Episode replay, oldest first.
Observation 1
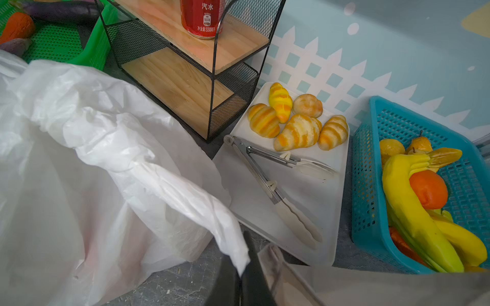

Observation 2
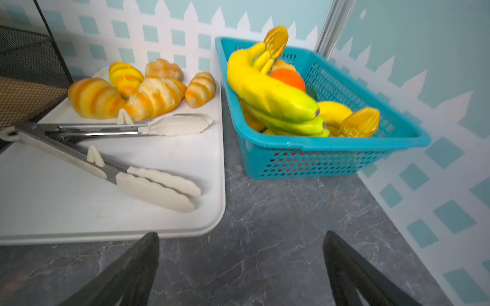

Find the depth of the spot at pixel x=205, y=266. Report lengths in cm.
Around 17.1 cm
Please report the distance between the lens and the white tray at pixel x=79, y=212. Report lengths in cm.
Around 18.4 cm
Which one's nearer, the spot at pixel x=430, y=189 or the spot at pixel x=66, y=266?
The spot at pixel x=66, y=266
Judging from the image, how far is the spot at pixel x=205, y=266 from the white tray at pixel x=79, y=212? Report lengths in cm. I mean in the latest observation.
Around 14.6 cm
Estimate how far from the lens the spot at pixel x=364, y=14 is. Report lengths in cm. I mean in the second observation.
Around 35.1 cm
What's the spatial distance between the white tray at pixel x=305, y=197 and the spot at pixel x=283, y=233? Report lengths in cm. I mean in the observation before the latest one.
Around 8.5 cm
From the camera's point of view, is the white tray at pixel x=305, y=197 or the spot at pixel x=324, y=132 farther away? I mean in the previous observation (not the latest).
The spot at pixel x=324, y=132
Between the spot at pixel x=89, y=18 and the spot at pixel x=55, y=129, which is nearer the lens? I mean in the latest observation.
The spot at pixel x=55, y=129
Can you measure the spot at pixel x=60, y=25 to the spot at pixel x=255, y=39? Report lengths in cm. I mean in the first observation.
Around 54.1 cm
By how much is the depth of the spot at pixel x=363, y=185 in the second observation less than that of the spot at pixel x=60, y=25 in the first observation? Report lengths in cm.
16.9 cm
